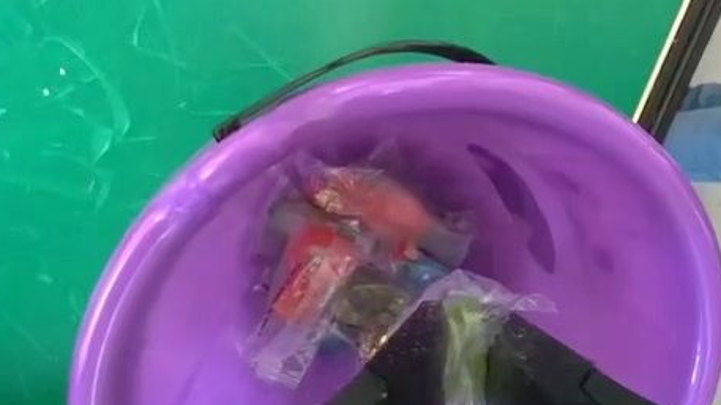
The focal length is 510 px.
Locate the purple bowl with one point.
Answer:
(193, 287)

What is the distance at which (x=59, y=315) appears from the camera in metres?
0.240

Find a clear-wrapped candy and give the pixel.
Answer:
(464, 312)

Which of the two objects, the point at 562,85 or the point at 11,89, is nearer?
the point at 562,85

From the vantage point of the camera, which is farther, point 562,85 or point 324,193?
point 324,193

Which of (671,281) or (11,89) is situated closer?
(671,281)

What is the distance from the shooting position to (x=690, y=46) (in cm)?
25.3

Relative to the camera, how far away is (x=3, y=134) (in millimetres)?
219

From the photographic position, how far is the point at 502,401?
0.084 m

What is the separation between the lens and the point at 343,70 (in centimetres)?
23.1

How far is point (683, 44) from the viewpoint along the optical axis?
25.3cm

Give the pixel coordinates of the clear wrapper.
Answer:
(459, 380)

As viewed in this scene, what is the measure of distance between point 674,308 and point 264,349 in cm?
14.5

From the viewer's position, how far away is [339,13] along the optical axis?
0.739 feet

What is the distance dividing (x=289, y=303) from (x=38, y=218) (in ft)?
0.379

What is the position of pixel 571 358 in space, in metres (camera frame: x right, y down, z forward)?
(0.032, 0.024, 0.073)

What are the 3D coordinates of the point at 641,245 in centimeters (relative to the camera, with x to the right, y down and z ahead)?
(8.0, 1.2, 13.8)

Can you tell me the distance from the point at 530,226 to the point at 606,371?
61mm

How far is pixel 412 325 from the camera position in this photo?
3.54 inches
